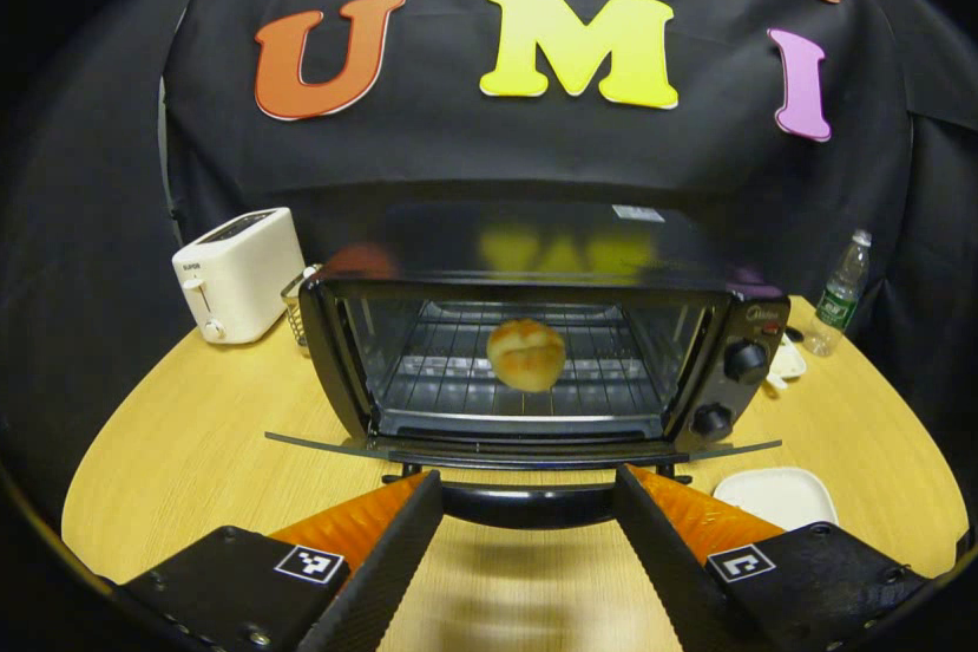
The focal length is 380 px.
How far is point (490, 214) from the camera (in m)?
0.33
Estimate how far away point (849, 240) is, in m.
0.60
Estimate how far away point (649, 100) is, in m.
0.49
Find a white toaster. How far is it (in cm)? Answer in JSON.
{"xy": [240, 262], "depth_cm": 35.5}
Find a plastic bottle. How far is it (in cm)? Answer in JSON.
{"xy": [848, 280], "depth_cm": 36.4}
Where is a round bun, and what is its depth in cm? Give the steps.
Location: (523, 351)
Edge pixels: (489, 342), (563, 367)
Apparent size = sqrt((563 - 489)^2 + (367 - 342)^2) = 78 px
Real size ≈ 6.4 cm
Depth = focal length * real size / apparent size = 380 * 6.4 / 78 = 31.2 cm
